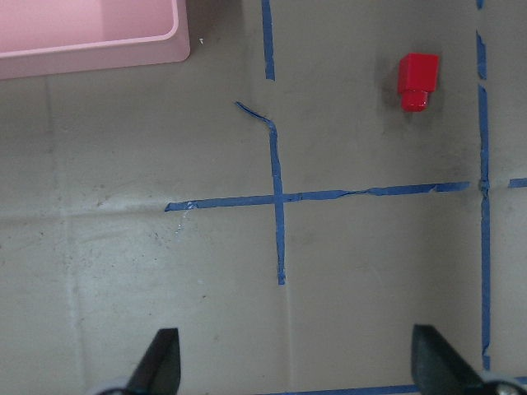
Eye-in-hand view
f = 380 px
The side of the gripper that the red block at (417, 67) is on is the right.
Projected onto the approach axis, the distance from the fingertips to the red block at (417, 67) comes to 25.8 cm.
